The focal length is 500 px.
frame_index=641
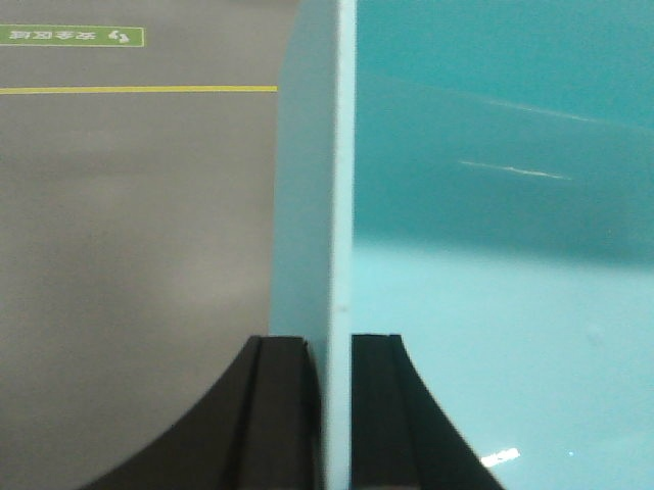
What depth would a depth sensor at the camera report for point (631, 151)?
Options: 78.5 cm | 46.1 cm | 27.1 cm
27.1 cm
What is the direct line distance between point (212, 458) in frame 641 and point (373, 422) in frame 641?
2.5 cm
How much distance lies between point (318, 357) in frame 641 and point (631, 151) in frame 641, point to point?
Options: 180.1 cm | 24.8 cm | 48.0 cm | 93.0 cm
24.8 cm
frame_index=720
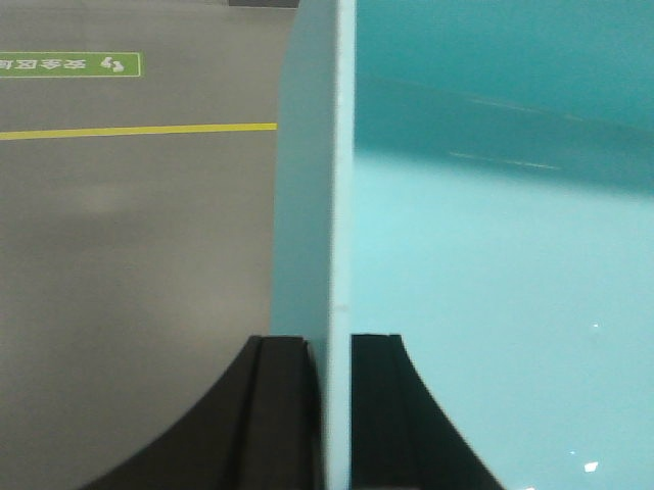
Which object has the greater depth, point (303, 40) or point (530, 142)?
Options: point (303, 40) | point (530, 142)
point (530, 142)
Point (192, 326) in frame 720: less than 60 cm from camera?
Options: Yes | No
No
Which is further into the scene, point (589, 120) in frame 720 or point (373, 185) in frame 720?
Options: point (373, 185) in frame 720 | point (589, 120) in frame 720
point (589, 120) in frame 720
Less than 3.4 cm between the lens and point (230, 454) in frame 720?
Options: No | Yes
No
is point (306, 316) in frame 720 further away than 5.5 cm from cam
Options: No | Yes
Yes
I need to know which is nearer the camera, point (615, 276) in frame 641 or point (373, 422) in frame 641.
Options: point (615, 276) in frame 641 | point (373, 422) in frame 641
point (373, 422) in frame 641
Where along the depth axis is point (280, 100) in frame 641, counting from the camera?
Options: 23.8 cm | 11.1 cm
23.8 cm
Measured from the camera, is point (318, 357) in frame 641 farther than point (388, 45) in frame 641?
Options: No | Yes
No
